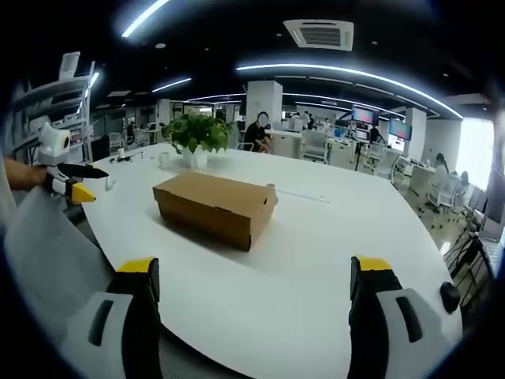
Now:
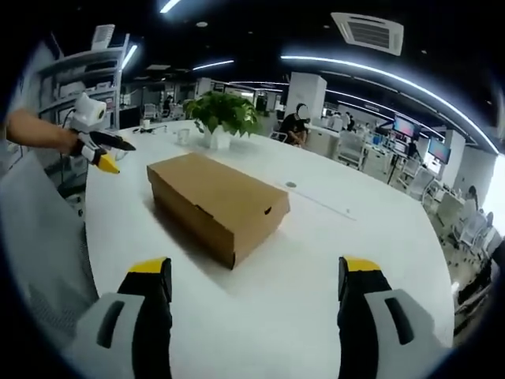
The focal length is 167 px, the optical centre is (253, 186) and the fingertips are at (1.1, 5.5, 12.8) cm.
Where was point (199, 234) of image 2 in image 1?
[215, 230]
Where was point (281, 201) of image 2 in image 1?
[272, 194]
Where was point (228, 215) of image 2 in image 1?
[240, 208]
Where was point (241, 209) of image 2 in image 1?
[248, 203]
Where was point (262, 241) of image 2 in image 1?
[263, 227]
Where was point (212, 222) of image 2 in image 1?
[230, 215]
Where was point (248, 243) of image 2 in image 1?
[256, 229]
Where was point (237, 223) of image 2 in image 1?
[248, 212]
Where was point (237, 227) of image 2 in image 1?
[251, 214]
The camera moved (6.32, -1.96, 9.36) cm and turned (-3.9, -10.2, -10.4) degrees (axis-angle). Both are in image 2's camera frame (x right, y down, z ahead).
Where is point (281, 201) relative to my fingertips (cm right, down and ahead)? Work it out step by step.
Match in image 1: (272, 194)
Lens distortion: small
With the camera's turn undone = (272, 194) rotated by (3.9, 10.2, 10.4) degrees = (302, 189)
Disparity in x = 302 - 281 = 21 px
Pixels from centre = 302 - 253 = 49 px
Depth = (focal length * move right - pixels from centre * move ahead) / disparity = (167 * 6.32 - 49 * 9.36) / 21 = (1055.44 - 458.64) / 21 = 596.8 / 21 = 28.4 cm
Right of the camera = (x - centre x) * depth / focal length = (281 - 253) * 28.4 / 167 = 4.8 cm
Down from the camera = (y - centre y) * depth / focal length = (201 - 186) * 28.4 / 167 = 2.6 cm
Offset = (right, down, depth) - fingertips = (4.8, 2.6, 28.4) - (1.1, 5.5, 12.8) = (3.7, -2.9, 15.6) cm
Between the fingers? no
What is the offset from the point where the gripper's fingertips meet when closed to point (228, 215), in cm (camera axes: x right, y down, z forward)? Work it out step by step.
Match in image 1: (240, 208)
Lens distortion: small
With the camera's turn undone = (240, 208) rotated by (3.9, 10.2, 10.4) degrees = (267, 197)
Disparity in x = 267 - 228 = 39 px
Pixels from centre = 267 - 253 = 14 px
Depth = (focal length * move right - pixels from centre * move ahead) / disparity = (167 * 6.32 - 14 * 9.36) / 39 = (1055.44 - 131.04) / 39 = 924.4 / 39 = 23.7 cm
Right of the camera = (x - centre x) * depth / focal length = (228 - 253) * 23.7 / 167 = -3.5 cm
Down from the camera = (y - centre y) * depth / focal length = (215 - 186) * 23.7 / 167 = 4.1 cm
Offset = (right, down, depth) - fingertips = (-3.5, 4.1, 23.7) - (1.1, 5.5, 12.8) = (-4.6, -1.4, 10.9) cm
Between the fingers? no
